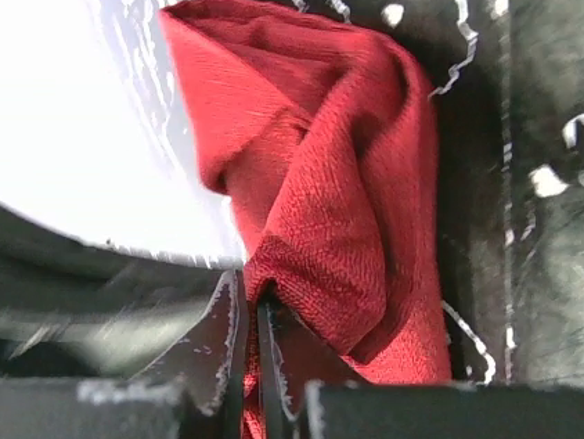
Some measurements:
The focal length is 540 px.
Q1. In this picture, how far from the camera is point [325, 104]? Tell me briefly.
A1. It's about 12.7 cm away.

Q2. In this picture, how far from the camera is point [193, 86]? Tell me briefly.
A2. It's about 16.5 cm away.

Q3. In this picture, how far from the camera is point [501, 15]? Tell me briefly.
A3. It's about 10.1 cm away.

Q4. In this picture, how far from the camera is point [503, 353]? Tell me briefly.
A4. It's about 14.4 cm away.

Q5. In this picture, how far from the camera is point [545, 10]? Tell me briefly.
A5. It's about 9.3 cm away.

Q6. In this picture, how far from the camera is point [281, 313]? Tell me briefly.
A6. It's about 11.2 cm away.

